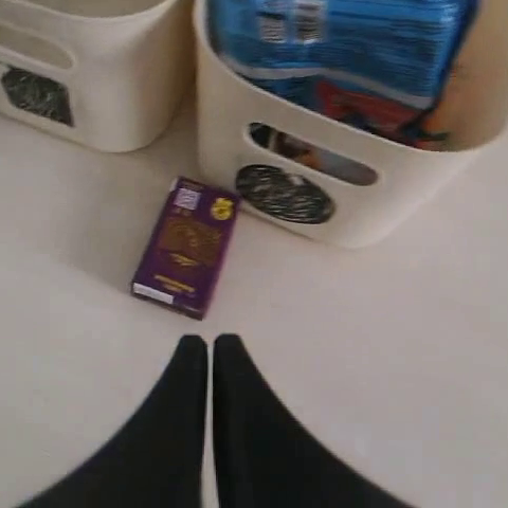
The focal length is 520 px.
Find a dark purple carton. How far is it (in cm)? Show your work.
Pixel: (182, 261)
Edge pixels: (166, 305), (211, 186)
Size in the image = sqrt((211 - 166)^2 + (305 - 186)^2) = 127 px
Real size: about 8.8 cm
Distance from the camera = focal length * real size / size in the image = 520 * 8.8 / 127 = 36.0 cm
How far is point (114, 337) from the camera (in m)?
0.340
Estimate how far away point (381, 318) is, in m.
0.364
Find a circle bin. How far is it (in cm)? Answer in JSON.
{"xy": [95, 73], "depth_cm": 31.2}
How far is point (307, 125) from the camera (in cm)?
26.9
